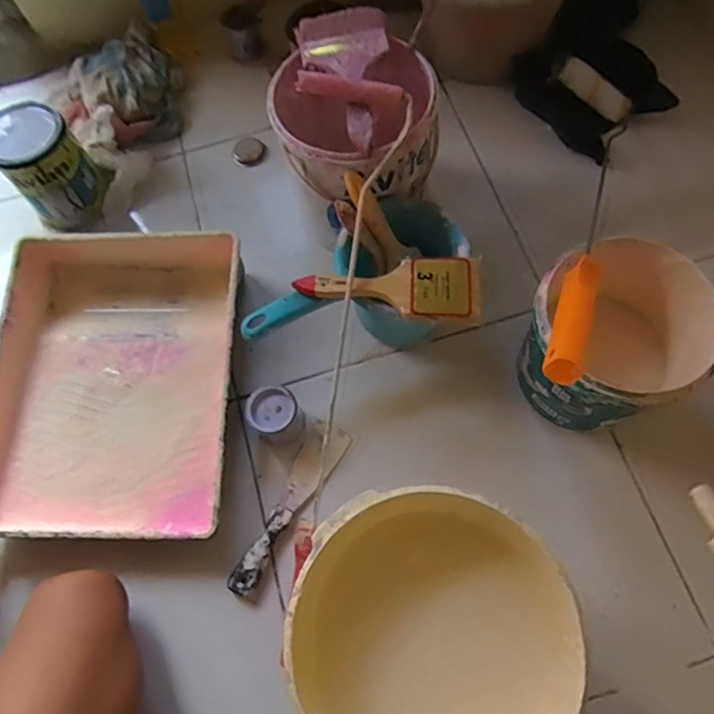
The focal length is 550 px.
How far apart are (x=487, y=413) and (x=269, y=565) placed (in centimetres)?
30.7

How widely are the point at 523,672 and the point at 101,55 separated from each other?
0.992 m

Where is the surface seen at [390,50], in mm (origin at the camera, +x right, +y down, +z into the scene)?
(37, -339, 614)

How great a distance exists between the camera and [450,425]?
67.4 cm

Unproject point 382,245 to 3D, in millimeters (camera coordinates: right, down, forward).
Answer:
(29, -128, 633)

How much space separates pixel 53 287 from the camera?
73.2cm

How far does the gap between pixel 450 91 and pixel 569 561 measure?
68.0cm

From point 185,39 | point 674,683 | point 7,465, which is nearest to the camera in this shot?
point 674,683

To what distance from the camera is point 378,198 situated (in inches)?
25.01

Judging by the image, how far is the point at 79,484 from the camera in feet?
2.073

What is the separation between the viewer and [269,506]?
626 millimetres

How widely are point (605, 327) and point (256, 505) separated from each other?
0.440 m

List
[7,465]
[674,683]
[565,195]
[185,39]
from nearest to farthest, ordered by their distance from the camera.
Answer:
[674,683] → [7,465] → [565,195] → [185,39]

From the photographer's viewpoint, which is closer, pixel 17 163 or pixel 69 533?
pixel 69 533

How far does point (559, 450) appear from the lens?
643mm

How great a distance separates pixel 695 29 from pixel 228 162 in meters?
0.668

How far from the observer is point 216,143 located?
861 millimetres

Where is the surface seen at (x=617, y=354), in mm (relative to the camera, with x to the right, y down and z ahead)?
(289, -2, 615)

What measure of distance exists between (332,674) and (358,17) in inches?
26.37

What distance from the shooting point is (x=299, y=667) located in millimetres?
468

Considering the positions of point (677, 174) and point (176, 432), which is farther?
point (677, 174)

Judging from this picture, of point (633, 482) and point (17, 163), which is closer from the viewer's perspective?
point (633, 482)

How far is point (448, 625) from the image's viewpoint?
445 millimetres
